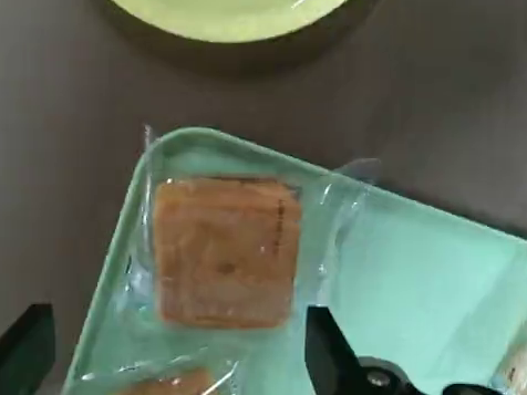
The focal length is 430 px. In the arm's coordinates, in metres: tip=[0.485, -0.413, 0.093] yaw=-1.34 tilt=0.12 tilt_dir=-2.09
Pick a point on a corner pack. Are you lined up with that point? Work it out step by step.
Corner pack: at (225, 250)
Where the gripper would land: (180, 252)
Gap right in the picture ~ 0.022 m
Gap up in the picture ~ 0.001 m
Picture right, in the arm's axes = (cos(yaw), sin(yaw)) = (cos(-1.34), sin(-1.34)) = (0.229, -0.973)
Picture up, in the arm's axes = (-sin(yaw), cos(yaw)) = (0.973, 0.229)
Move = gap right * picture right + gap up * picture up = 0.022 * (0.229, -0.973) + 0.001 * (0.973, 0.229) = (0.006, -0.021) m
Target = tip + move = (0.485, -0.413) + (0.006, -0.021) = (0.491, -0.434) m
Length of the move = sqrt(0.006**2 + (-0.021)**2) = 0.022 m
Lined up (within 0.02 m)? 0.022 >= 0.02, so no
